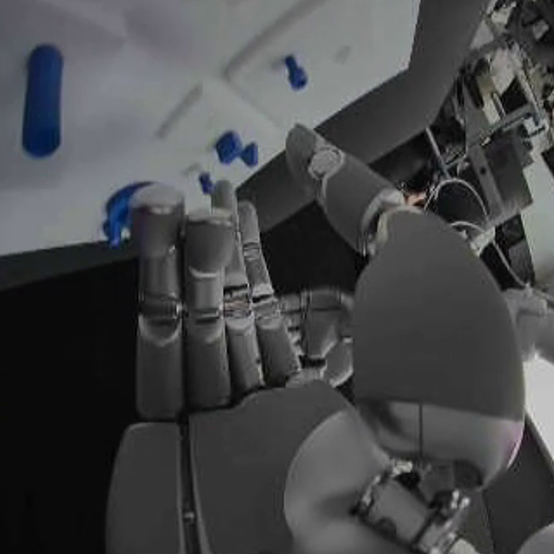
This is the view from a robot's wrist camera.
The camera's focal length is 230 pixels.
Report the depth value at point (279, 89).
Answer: Around 17.2cm.
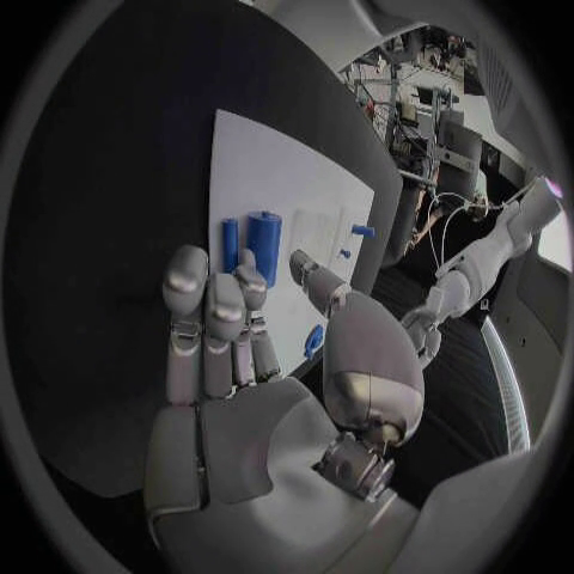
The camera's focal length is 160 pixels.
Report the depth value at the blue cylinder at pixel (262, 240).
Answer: Around 14.3cm.
